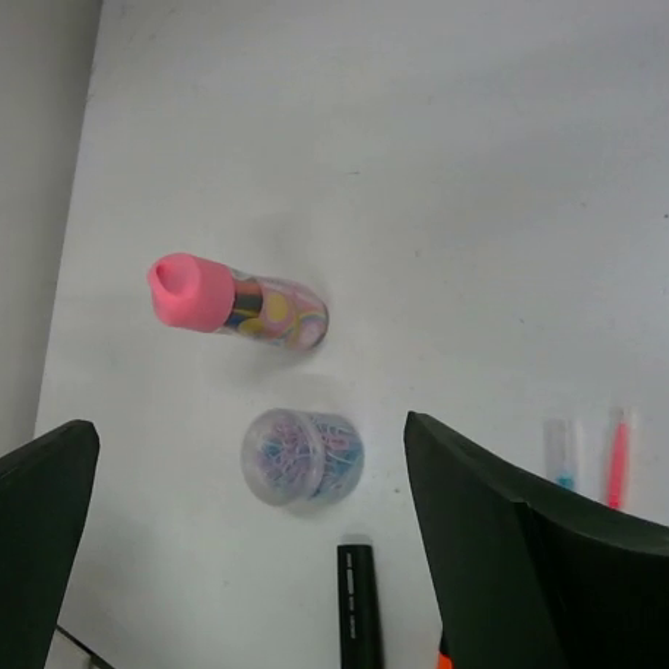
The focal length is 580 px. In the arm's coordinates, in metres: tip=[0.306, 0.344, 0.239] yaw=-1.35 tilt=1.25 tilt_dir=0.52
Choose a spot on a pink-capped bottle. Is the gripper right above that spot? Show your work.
Pink-capped bottle: pixel (200, 295)
Where the gripper would land: (529, 464)
Gap right in the picture: about -0.119 m
Gap up in the picture: about 0.091 m
Picture right, in the arm's axes = (cos(yaw), sin(yaw)) = (cos(-1.35), sin(-1.35)) = (0.219, -0.976)
Picture up, in the arm's axes = (-sin(yaw), cos(yaw)) = (0.976, 0.219)
Move = gap right * picture right + gap up * picture up = -0.119 * (0.219, -0.976) + 0.091 * (0.976, 0.219) = (0.063, 0.136) m
Target = tip + move = (0.306, 0.344) + (0.063, 0.136) = (0.369, 0.480) m
Length of the move = sqrt(0.063^2 + 0.136^2) = 0.150 m
Lined up (within 0.02 m)? 0.150 >= 0.02, so no
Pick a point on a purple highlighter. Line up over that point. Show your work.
Purple highlighter: pixel (360, 620)
Where the gripper would land: (529, 464)
Gap right in the picture: about -0.105 m
Gap up in the picture: about -0.084 m
Picture right, in the arm's axes = (cos(yaw), sin(yaw)) = (cos(-1.35), sin(-1.35)) = (0.219, -0.976)
Picture up, in the arm's axes = (-sin(yaw), cos(yaw)) = (0.976, 0.219)
Move = gap right * picture right + gap up * picture up = -0.105 * (0.219, -0.976) + (-0.084) * (0.976, 0.219) = (-0.105, 0.084) m
Target = tip + move = (0.306, 0.344) + (-0.105, 0.084) = (0.201, 0.428) m
Length of the move = sqrt((-0.105)^2 + 0.084^2) = 0.134 m
Already lined up (within 0.02 m)? 0.134 >= 0.02, so no
